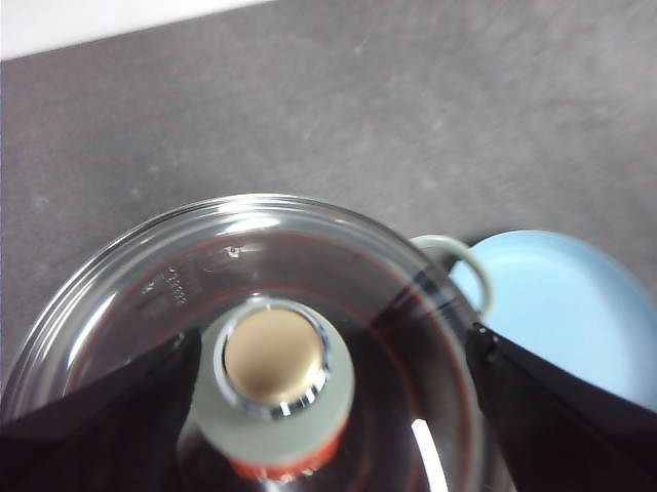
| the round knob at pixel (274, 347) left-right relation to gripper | Left |
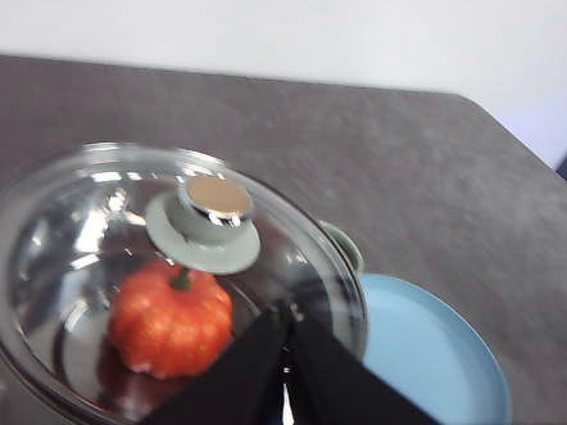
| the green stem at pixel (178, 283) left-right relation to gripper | Left |
